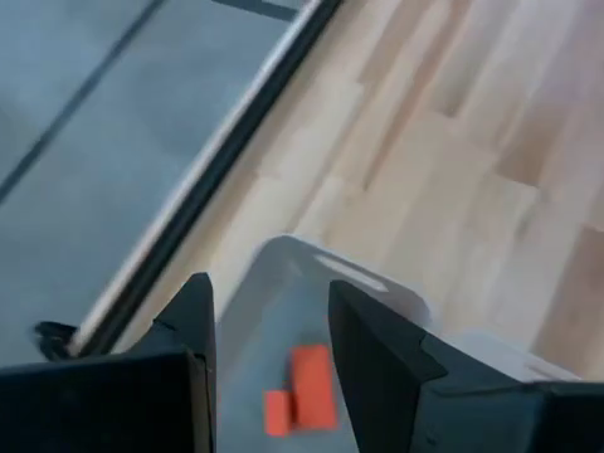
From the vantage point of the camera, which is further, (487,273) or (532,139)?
(532,139)

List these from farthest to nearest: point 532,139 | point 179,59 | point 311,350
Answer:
point 179,59
point 532,139
point 311,350

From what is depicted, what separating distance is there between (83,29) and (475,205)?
2.164 meters

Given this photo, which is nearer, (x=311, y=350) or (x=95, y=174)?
(x=311, y=350)

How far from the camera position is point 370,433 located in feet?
0.264

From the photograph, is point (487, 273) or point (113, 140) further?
point (113, 140)

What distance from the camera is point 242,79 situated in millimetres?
1634

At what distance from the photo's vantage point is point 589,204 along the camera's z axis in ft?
1.257

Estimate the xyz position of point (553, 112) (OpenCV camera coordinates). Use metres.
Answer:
(0.246, -0.112, 0.423)

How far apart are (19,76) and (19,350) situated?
4.362 feet

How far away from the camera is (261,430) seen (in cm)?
33.9

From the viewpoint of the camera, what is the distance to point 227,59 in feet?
5.542

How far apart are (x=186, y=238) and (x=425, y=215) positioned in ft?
0.785

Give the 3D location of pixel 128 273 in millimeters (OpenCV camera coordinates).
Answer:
(-176, 48, 398)

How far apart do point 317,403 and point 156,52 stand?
6.037 feet

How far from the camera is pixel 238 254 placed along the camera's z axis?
0.405 meters

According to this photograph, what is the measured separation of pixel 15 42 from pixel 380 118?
2.298m

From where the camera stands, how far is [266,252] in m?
0.327

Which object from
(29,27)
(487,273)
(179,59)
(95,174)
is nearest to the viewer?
(487,273)

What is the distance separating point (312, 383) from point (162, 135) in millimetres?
1457

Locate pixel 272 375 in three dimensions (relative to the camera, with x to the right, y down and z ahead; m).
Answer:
(-0.027, 0.131, 0.355)

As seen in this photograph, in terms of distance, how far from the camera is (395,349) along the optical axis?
0.069 metres

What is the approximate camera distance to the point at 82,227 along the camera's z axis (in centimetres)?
145.7
